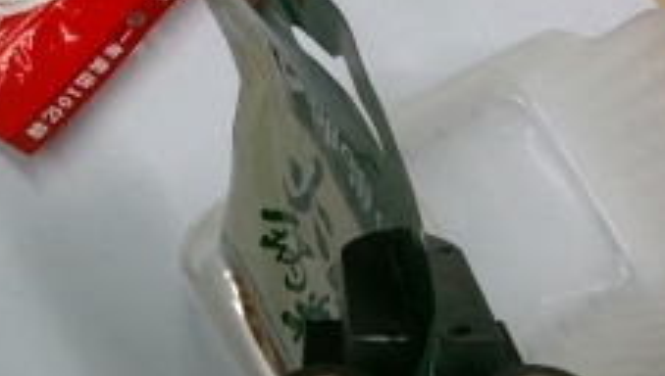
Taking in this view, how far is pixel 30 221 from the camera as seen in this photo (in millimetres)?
260

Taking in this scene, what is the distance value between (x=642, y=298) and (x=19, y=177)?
30.2cm

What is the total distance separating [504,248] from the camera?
1.064ft

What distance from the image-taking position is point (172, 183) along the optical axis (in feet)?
0.929

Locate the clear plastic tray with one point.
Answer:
[631,168]

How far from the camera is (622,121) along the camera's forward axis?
1.038ft

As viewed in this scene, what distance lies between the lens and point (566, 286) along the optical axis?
32.9 cm

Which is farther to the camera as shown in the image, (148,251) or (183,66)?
(183,66)

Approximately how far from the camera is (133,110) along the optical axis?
0.944 feet

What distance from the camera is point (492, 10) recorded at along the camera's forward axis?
36.8 centimetres

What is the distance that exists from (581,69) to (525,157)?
53 mm

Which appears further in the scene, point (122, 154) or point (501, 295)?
point (501, 295)

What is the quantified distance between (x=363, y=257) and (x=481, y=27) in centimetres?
29.2

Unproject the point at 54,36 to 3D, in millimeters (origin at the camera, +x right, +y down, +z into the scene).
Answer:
(-119, -65, 281)

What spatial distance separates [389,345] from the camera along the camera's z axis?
0.256ft

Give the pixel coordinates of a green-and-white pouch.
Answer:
(307, 186)

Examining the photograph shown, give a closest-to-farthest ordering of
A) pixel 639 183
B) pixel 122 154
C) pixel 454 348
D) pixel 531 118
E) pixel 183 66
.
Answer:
pixel 454 348 → pixel 122 154 → pixel 183 66 → pixel 639 183 → pixel 531 118

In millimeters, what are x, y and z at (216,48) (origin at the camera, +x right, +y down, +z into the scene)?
(-55, -65, 309)

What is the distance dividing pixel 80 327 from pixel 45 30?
128 millimetres
